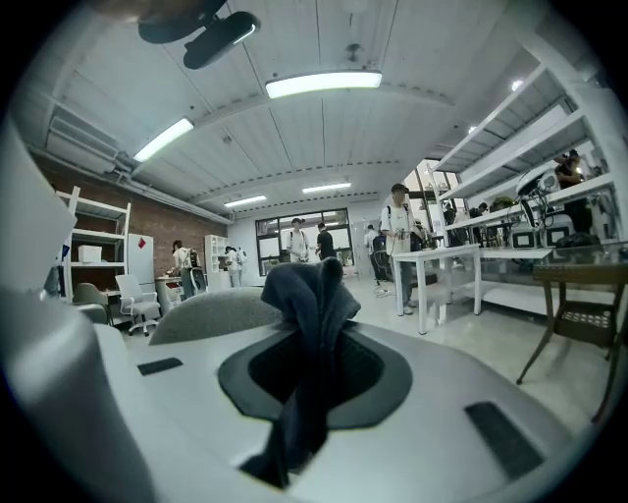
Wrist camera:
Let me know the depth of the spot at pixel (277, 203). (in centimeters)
492.0
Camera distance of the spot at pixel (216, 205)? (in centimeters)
403.0
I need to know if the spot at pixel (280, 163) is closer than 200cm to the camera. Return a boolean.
False
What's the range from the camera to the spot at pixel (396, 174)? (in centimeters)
348.8
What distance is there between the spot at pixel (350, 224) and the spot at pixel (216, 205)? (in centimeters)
438.9
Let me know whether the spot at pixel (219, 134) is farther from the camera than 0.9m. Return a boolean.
True
